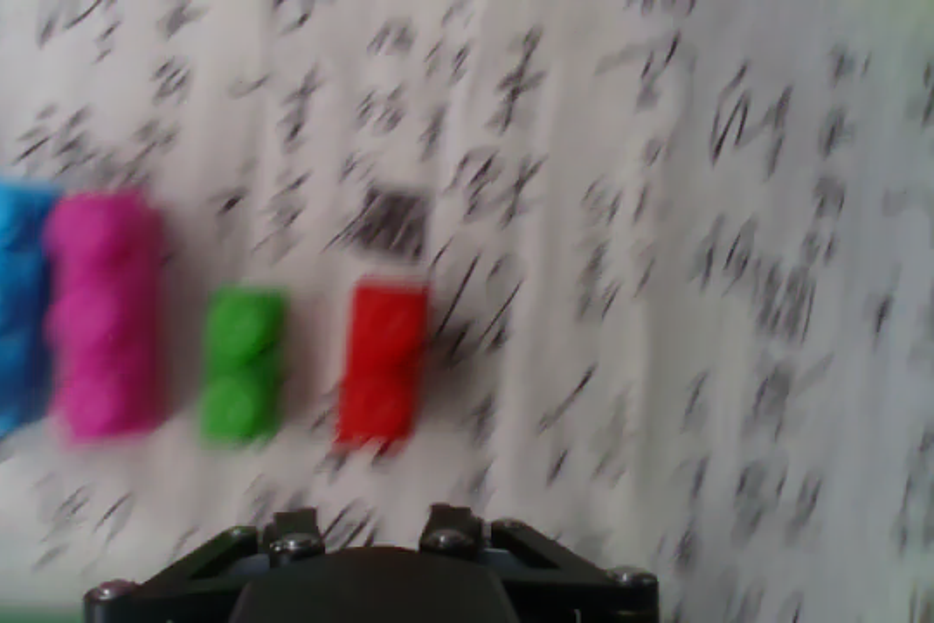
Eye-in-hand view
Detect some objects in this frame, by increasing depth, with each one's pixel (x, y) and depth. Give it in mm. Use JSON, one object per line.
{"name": "magenta toy brick", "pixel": [104, 250], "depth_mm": 292}
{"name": "red toy brick", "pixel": [386, 343], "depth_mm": 299}
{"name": "green toy brick", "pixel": [243, 336], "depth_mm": 310}

